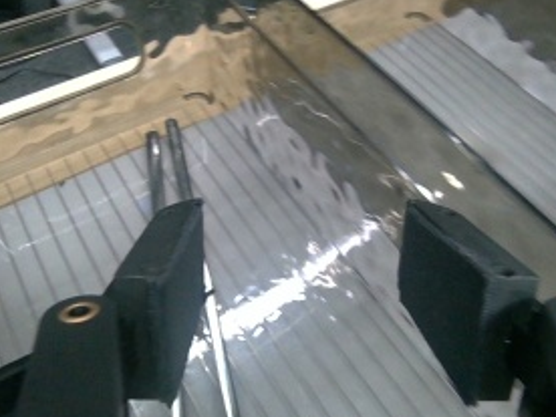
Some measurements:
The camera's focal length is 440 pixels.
**Camera distance of the spot at [363, 240]? No need to be exact.**
approx. 7 inches

**Measure the straight-line distance from the spot at [180, 133] to the spot at [15, 351]. No need to be exact.**
approx. 5 inches

**Compute the depth difference, the spot at [230, 252] minus the spot at [291, 83]. No need to be exact.**
approx. 1 inch

**Which is closer: the spot at [248, 301], the spot at [180, 133]?**
the spot at [248, 301]

**Could you estimate how far the spot at [438, 125] is from the camera? No need to be exact.**
approx. 6 inches

**What's the z-distance of the spot at [15, 351] from the camera? No need to be exact.**
approx. 7 inches

